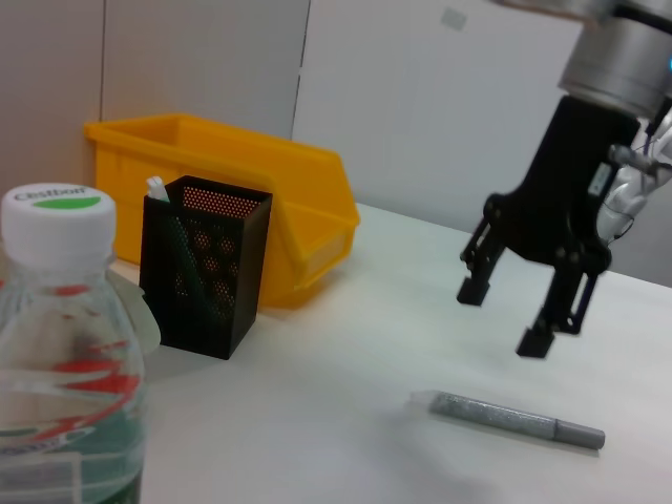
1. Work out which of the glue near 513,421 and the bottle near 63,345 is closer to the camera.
bottle
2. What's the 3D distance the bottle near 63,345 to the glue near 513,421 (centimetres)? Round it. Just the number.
33
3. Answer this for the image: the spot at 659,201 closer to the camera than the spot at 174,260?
Nope
